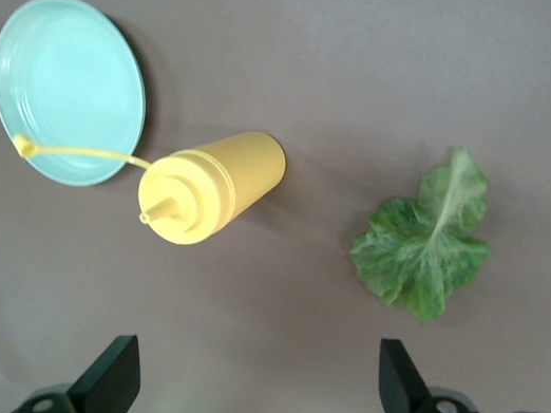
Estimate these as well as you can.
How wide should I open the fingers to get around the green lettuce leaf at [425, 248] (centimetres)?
approx. 10.7 centimetres
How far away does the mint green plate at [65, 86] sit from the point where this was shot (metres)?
approx. 0.463 metres
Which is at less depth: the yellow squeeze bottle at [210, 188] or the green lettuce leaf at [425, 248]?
the yellow squeeze bottle
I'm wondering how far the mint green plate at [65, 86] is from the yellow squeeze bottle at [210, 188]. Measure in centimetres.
approx. 31.0 centimetres
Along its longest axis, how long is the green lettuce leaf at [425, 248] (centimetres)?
approx. 15.1 centimetres
